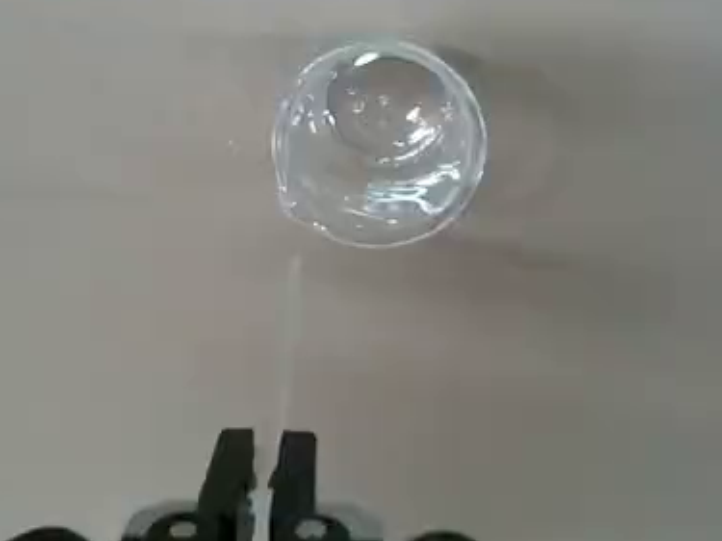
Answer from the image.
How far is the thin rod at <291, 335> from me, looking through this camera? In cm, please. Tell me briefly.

Looking through the camera, the thin rod at <291, 335> is about 40.9 cm away.

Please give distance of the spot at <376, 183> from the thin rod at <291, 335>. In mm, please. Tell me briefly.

The distance separating the spot at <376, 183> and the thin rod at <291, 335> is roughly 101 mm.

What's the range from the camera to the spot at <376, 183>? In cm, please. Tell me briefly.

The spot at <376, 183> appears at a camera distance of 36.4 cm.

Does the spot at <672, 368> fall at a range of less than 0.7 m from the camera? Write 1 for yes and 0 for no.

1

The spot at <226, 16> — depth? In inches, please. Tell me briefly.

From the viewpoint of this photo, the spot at <226, 16> is 13.7 in away.

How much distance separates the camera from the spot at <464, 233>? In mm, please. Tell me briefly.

From the viewpoint of this photo, the spot at <464, 233> is 380 mm away.

